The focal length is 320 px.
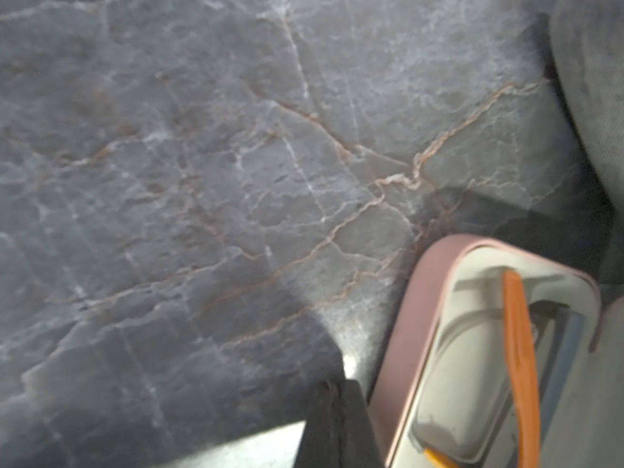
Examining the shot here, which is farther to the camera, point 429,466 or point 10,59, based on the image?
point 429,466

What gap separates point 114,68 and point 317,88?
0.145 feet

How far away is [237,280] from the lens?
85 millimetres

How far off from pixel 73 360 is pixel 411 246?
0.09 metres

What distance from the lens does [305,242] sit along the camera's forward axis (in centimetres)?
8.7

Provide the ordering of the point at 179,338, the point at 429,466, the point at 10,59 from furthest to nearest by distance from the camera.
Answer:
the point at 429,466, the point at 179,338, the point at 10,59

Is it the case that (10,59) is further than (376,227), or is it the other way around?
(376,227)

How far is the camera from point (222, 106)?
2.94 inches

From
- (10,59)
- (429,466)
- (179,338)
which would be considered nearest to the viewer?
(10,59)

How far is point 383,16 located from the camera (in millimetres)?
80

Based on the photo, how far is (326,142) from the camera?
0.272ft

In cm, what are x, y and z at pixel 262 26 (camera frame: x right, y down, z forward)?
(-1.1, -4.5, 7.3)

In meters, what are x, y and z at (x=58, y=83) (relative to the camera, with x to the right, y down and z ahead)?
(-0.051, -0.029, 0.066)

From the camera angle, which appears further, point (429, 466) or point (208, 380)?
point (429, 466)

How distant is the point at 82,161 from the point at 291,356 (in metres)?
0.07

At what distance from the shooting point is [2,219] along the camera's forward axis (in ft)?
0.23

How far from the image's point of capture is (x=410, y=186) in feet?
0.30

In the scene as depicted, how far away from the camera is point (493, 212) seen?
10.2 cm

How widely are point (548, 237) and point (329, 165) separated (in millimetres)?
86

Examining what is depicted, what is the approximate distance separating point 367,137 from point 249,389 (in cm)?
7.2

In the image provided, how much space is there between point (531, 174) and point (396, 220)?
0.05 meters

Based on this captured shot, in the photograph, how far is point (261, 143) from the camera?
0.08 metres

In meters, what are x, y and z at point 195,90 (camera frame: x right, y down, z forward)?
(-0.026, -0.030, 0.073)
